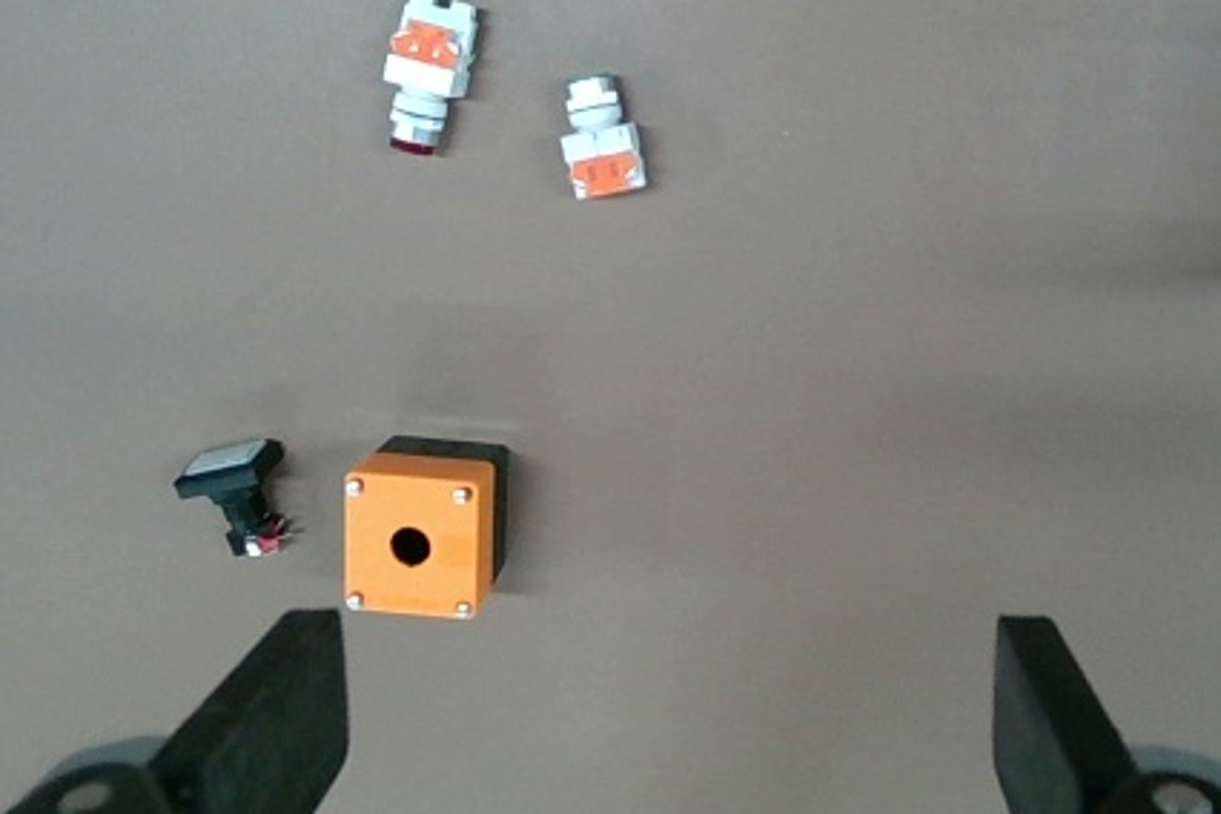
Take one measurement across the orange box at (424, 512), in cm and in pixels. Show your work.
Real size ≈ 9.4 cm
Edges: (417, 615), (429, 440)
Size in pixels = √((429 - 417)² + (615 - 440)²) = 175 px
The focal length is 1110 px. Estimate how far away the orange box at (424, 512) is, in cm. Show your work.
Distance = focal length × real size / size in pixels = 1110 × 9.4 / 175 = 59.6 cm
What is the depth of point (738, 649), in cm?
64.5
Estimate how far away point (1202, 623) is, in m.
0.628
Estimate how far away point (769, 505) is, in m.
0.631
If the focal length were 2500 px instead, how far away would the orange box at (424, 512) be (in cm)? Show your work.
Distance = focal length × real size / size in pixels = 2500 × 9.4 / 175 = 134.3 cm
